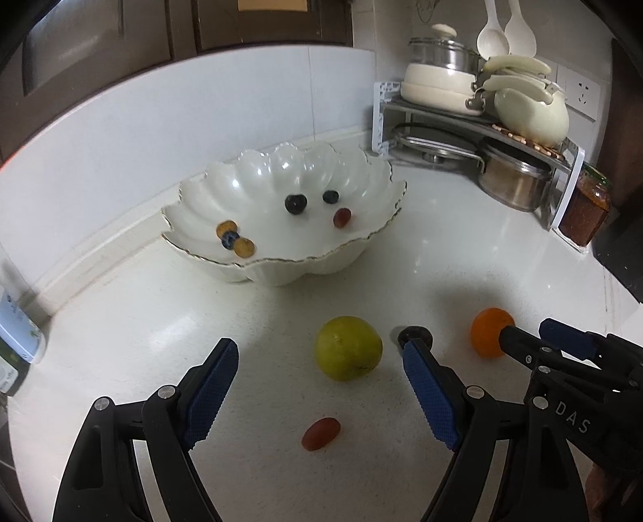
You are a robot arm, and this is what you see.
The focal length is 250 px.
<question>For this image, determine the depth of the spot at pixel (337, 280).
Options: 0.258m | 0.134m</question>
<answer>0.258m</answer>
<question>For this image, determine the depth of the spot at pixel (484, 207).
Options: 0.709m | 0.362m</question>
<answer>0.362m</answer>
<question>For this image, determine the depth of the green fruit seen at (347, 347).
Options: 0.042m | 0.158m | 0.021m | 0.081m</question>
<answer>0.158m</answer>
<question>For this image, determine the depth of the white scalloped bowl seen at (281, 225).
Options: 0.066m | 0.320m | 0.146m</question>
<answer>0.320m</answer>
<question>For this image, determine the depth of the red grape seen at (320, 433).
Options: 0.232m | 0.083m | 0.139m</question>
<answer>0.139m</answer>
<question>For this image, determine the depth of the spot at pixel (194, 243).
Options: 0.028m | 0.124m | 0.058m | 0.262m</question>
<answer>0.262m</answer>
